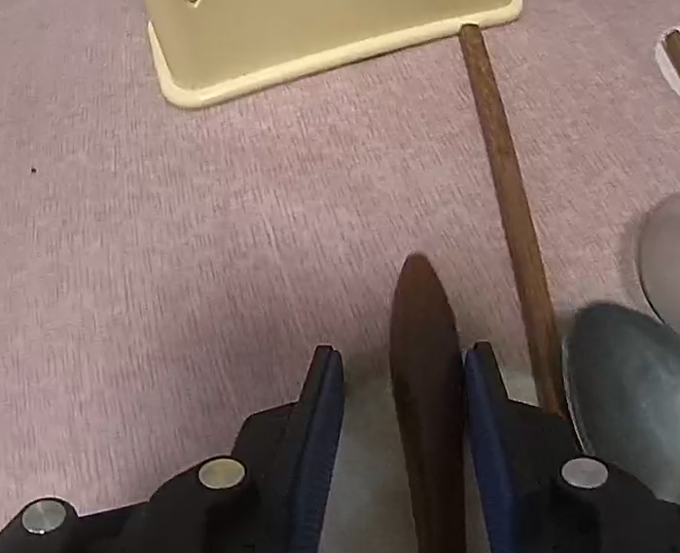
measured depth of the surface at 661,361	11 centimeters.
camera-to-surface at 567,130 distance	17 centimeters.
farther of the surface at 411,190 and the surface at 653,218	The surface at 411,190.
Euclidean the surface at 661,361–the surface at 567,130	8 centimeters.
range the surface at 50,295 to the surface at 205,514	10 centimeters.
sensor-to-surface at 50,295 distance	15 centimeters.
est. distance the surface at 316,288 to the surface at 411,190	4 centimeters.
